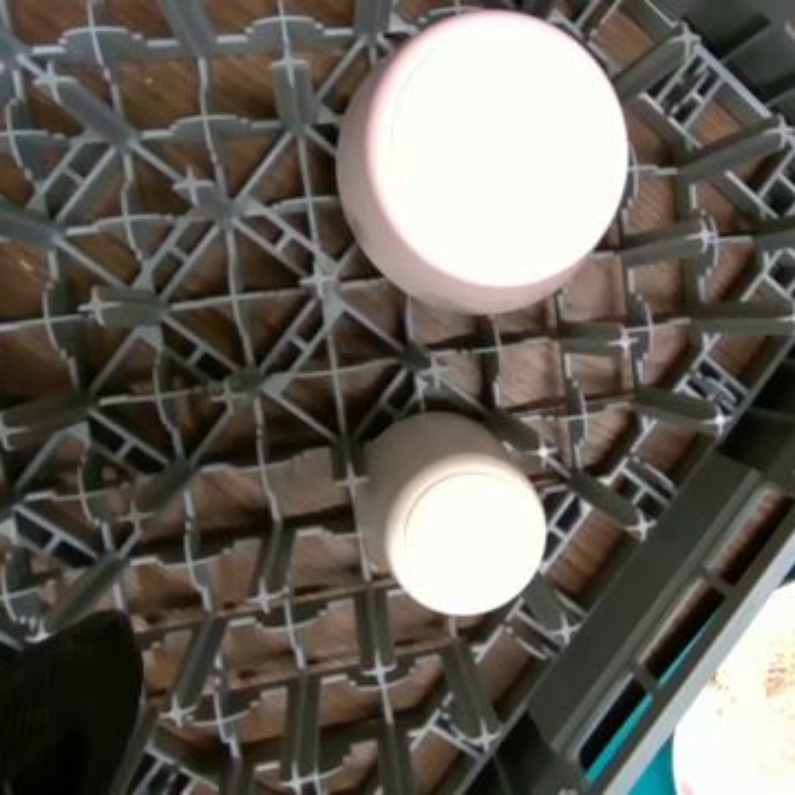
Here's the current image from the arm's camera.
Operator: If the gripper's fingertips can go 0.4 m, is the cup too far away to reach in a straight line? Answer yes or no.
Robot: no
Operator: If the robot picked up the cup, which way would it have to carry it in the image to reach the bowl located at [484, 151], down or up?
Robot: up
